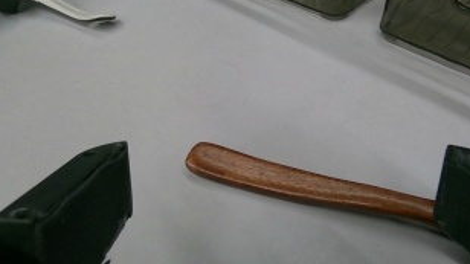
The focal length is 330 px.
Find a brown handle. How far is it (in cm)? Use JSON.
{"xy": [214, 162], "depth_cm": 14.7}
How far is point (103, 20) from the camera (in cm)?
24.3
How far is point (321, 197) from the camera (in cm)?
13.1
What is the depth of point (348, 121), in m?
0.162
